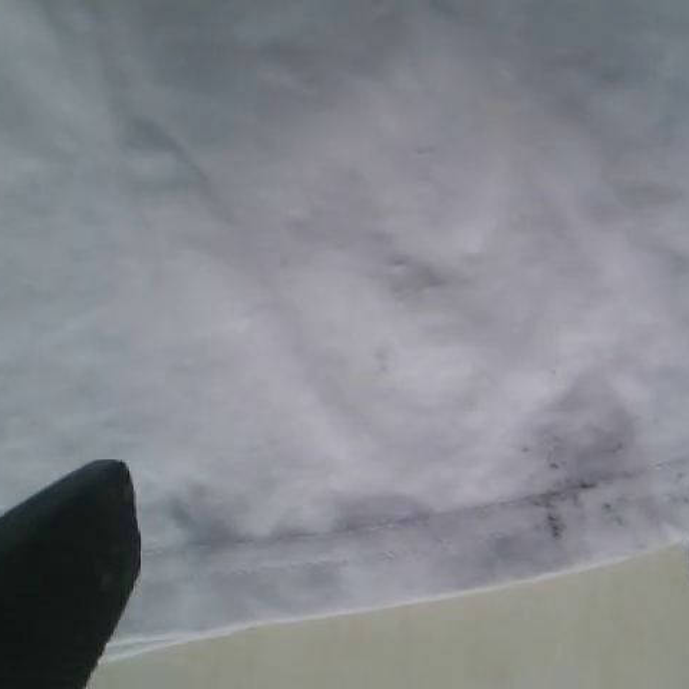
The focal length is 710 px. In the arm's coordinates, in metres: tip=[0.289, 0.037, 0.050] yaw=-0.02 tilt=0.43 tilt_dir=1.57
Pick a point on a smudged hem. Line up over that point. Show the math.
Smudged hem: pixel (388, 551)
Where the gripper would land: (411, 455)
Offset right in the picture: about -0.005 m
Offset up in the picture: about -0.025 m
Picture right, in the arm's axes = (cos(yaw), sin(yaw)) = (cos(-0.02), sin(-0.02)) = (1.000, -0.020)
Picture up, in the arm's axes = (-sin(yaw), cos(yaw)) = (0.020, 1.000)
Move = offset right * picture right + offset up * picture up = -0.005 * (1.000, -0.020) + (-0.025) * (0.020, 1.000) = (-0.005, -0.025) m
Goal = tip + move = (0.289, 0.037) + (-0.005, -0.025) = (0.284, 0.012) m
Length of the move = sqrt((-0.005)^2 + (-0.025)^2) = 0.025 m
Lined up already (within 0.02 m)? 0.025 >= 0.02, so no
